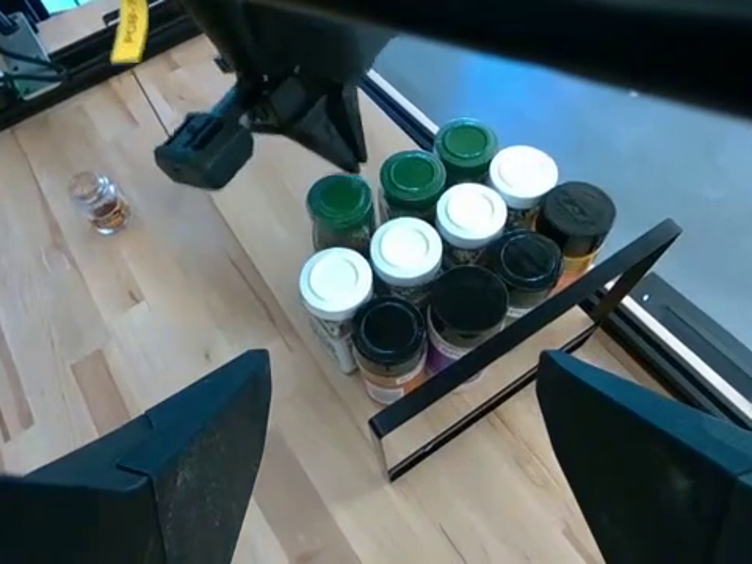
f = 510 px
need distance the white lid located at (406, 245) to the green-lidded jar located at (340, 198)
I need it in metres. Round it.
0.06m
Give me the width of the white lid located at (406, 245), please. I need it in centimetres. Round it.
4cm
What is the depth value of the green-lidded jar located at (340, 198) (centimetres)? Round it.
34cm
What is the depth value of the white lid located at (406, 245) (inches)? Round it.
13in
